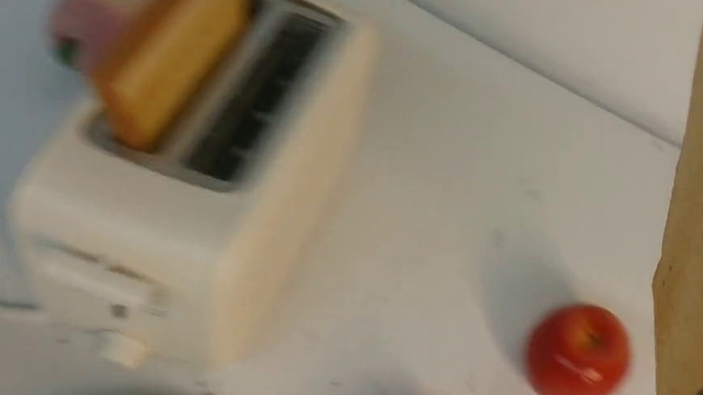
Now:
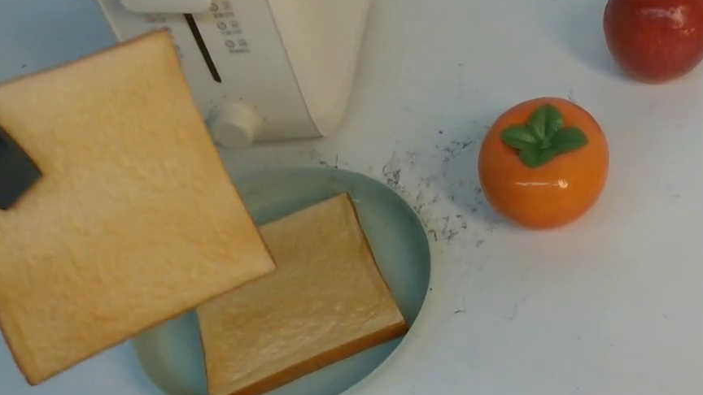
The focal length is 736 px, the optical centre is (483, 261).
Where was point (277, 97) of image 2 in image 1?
[178, 349]
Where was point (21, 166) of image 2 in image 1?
out of view
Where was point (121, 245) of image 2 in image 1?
out of view
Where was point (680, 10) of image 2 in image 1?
[593, 372]
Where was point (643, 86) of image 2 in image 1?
out of view
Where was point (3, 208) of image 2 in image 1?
out of view
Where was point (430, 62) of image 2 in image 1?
[350, 287]
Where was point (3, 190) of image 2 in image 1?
out of view
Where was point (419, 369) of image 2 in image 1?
out of view
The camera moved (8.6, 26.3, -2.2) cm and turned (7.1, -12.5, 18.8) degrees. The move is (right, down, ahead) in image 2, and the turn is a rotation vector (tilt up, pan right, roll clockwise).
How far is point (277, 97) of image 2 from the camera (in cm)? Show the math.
Same point in image 1: (178, 349)
Lens distortion: small
Corrected for the turn = (178, 349) rotated by (-7.1, 12.5, -18.8) degrees = (401, 500)
Disparity in y = 500 - 97 = 403 px
Pixels from centre = 500 - 261 = 239 px
Depth = (focal length × move down - pixels from centre × move ahead) / disparity = (736 × 26.3 - 239 × (-2.2)) / 403 = (19356.8 - (-525.8)) / 403 = 19882.6 / 403 = 49.3 cm
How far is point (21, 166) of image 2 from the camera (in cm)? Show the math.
Same point in image 1: out of view, so can't triangulate
Depth ≈ 30.6 cm
